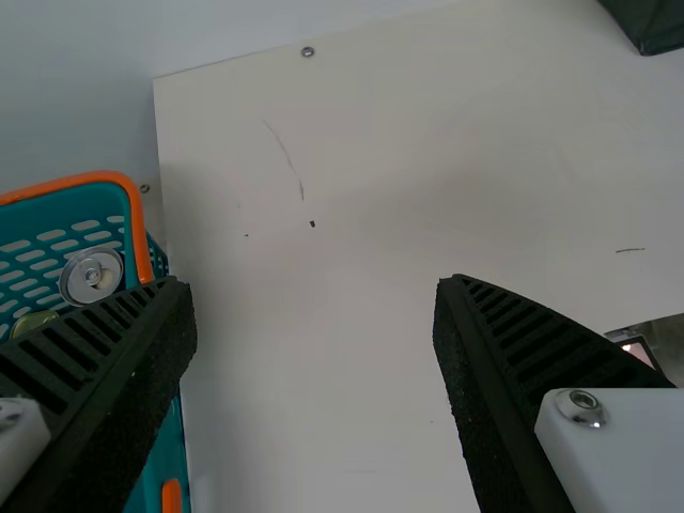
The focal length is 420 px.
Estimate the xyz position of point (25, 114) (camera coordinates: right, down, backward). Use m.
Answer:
(-0.340, -0.145, -0.443)

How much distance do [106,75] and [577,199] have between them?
0.471 m

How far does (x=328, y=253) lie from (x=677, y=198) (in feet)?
0.960

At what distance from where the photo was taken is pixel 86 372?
0.257ft

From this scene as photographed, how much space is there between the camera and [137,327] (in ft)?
0.302

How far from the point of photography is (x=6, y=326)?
0.445m

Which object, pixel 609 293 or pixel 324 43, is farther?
pixel 324 43

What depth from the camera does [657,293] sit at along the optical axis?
0.312 meters

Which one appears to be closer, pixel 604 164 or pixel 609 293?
pixel 609 293

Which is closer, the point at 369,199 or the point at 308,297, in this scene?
the point at 308,297

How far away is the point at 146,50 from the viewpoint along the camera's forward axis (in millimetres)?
415

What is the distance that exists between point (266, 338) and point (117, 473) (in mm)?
250

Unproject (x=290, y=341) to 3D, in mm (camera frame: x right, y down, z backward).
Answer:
(-40, 70, -321)

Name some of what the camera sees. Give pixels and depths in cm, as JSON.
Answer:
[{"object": "can", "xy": [91, 277], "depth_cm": 34.3}]

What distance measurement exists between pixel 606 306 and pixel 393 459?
19.4cm

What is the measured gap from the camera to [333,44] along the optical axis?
0.445 metres

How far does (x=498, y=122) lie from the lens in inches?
15.24

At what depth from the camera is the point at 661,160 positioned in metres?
0.357
